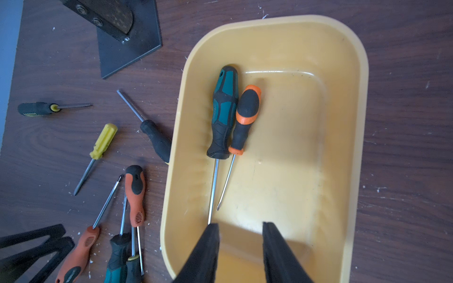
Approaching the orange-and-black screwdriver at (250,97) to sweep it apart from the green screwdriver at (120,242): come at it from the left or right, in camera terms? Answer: Left
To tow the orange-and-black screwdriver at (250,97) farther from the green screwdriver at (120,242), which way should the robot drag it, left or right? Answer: Right
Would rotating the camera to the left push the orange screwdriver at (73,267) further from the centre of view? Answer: No
